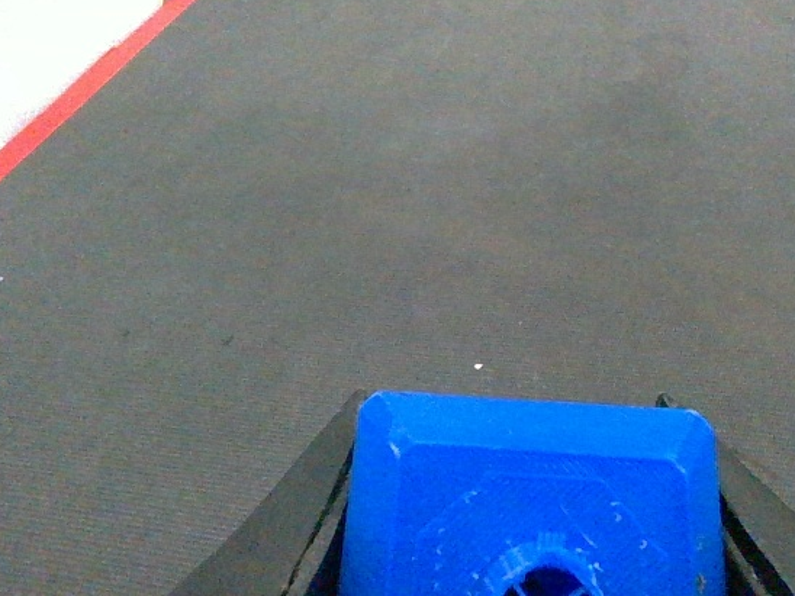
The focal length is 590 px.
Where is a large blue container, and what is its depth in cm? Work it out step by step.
Pixel: (483, 498)
Opposite edges: (350, 493), (717, 493)
Size in the image = 717 - 350 = 367 px
Actual size: about 4.4 cm
Depth = focal length * actual size / size in the image = 590 * 4.4 / 367 = 7.1 cm
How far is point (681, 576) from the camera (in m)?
0.06
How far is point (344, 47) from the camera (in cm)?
58.9
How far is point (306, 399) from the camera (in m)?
0.31
